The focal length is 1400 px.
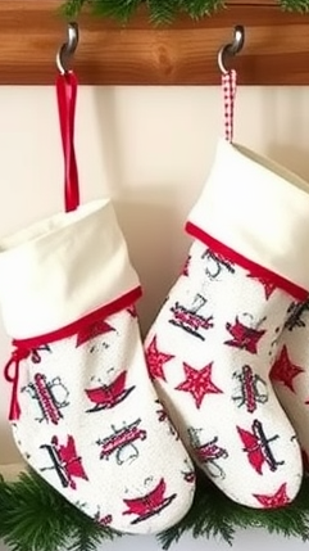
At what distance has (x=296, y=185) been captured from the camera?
4.90 feet

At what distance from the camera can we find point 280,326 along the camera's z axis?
4.85 ft

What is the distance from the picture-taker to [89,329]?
1.40 meters

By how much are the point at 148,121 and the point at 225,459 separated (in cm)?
37

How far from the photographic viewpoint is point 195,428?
1.46 meters

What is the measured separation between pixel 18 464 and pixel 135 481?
16 cm

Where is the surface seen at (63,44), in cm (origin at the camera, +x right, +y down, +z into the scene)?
(-9, -24, 145)

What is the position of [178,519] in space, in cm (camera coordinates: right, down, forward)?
(3, 25, 145)

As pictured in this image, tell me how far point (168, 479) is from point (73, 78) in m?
0.42

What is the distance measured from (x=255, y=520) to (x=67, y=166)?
43cm

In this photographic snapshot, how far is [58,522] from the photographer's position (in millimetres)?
1436

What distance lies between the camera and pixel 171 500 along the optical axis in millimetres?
1430

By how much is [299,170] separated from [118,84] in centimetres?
26

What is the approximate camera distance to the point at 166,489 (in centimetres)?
143

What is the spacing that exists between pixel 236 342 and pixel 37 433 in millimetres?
220

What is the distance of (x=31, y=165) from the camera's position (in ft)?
4.89

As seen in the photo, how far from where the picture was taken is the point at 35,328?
4.53 feet

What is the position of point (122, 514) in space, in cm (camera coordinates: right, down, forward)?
(-3, 24, 143)
